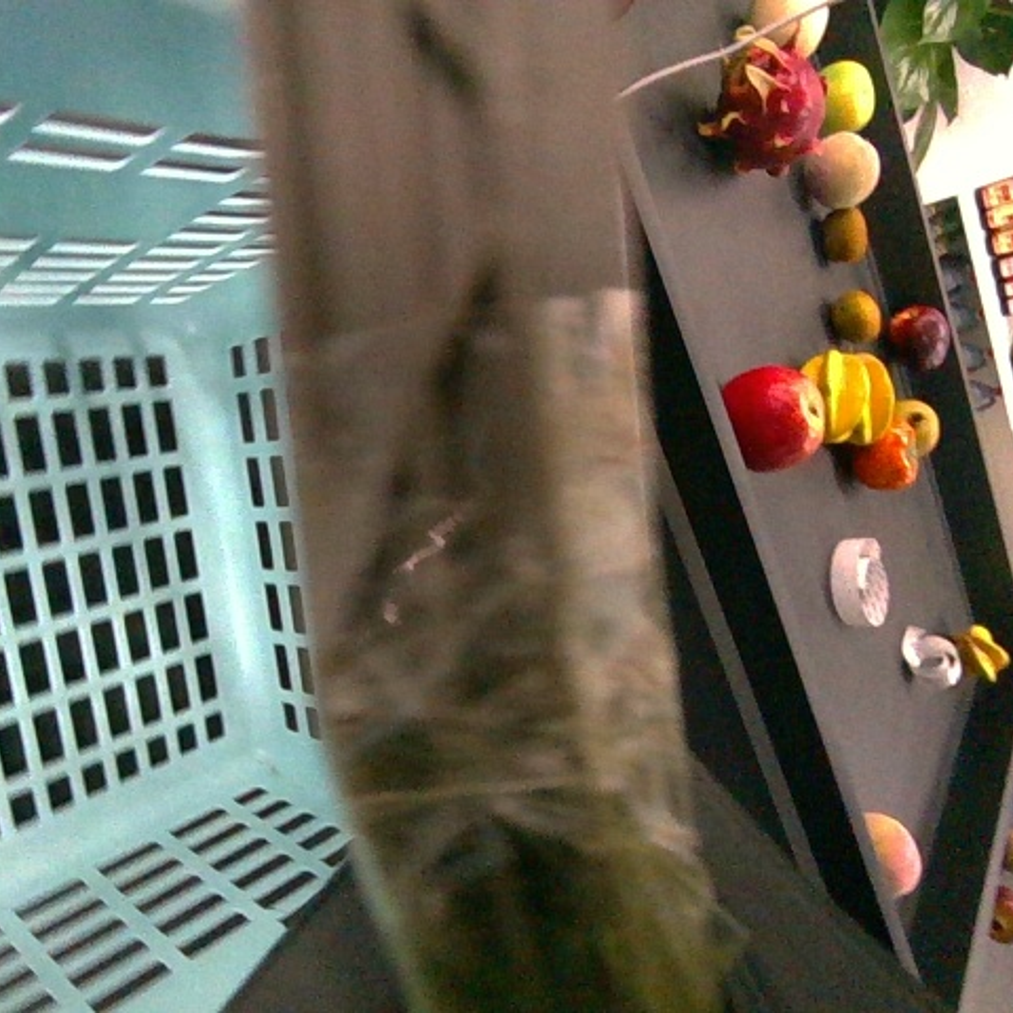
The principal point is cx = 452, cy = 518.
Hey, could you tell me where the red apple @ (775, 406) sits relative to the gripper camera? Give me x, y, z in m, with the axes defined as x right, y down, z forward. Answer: (0.285, -0.098, 0.743)
